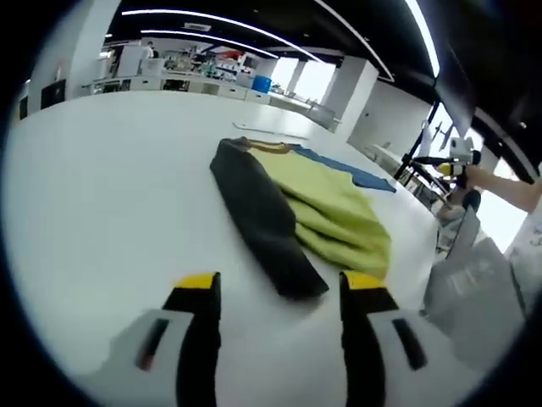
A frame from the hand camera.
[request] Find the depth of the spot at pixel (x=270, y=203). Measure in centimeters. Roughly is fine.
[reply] 20 cm
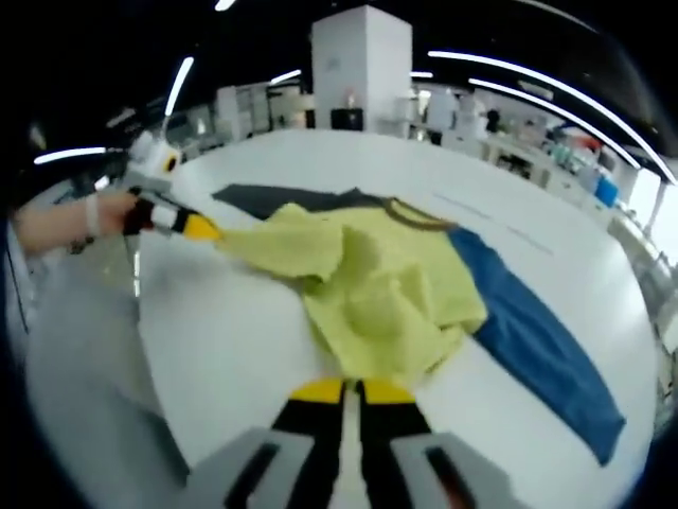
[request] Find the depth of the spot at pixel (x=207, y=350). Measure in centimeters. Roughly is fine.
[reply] 19 cm
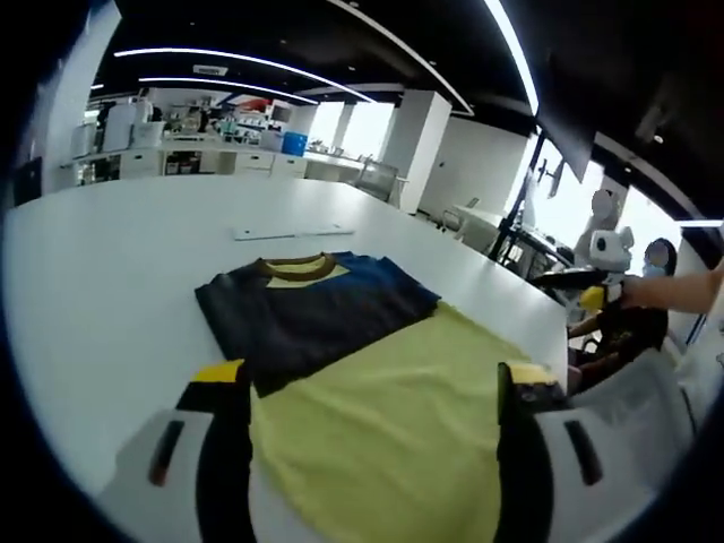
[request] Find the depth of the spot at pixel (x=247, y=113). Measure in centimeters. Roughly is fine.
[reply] 451 cm
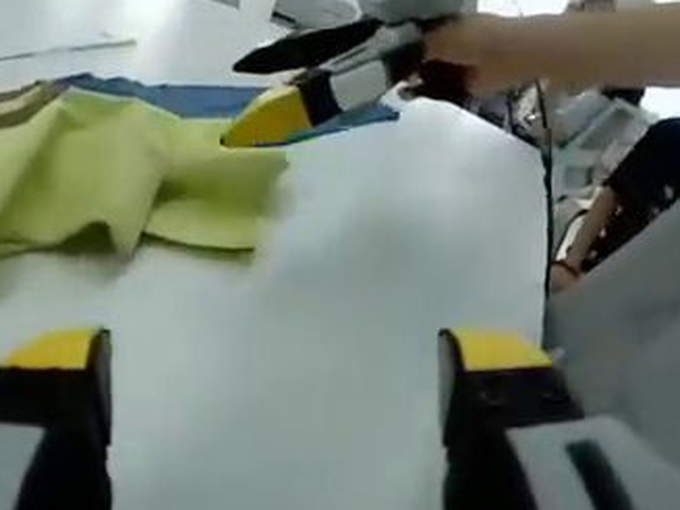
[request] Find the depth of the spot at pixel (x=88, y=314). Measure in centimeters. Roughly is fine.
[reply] 19 cm
